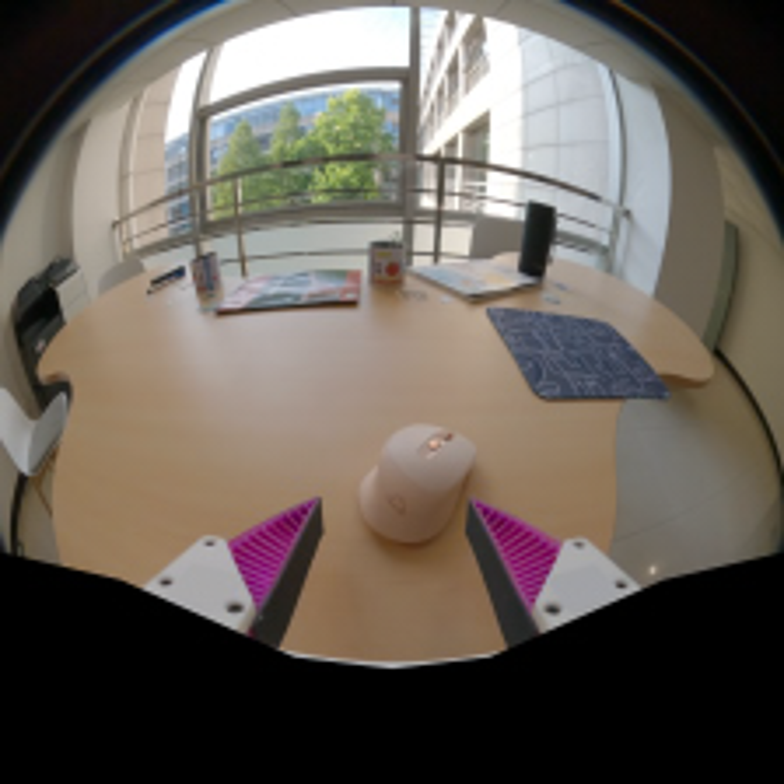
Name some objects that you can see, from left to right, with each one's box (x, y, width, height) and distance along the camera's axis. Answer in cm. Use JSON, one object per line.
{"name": "magazine", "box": [217, 270, 143, 45], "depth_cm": 56.7}
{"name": "beige computer mouse", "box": [360, 424, 116, 118], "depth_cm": 19.5}
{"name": "magazine", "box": [410, 259, 132, 42], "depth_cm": 62.8}
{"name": "white chair", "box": [469, 217, 56, 42], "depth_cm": 131.1}
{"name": "dark blue mouse pad", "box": [486, 308, 182, 91], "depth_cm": 40.4}
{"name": "black rectangular speaker", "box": [518, 203, 38, 73], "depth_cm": 62.4}

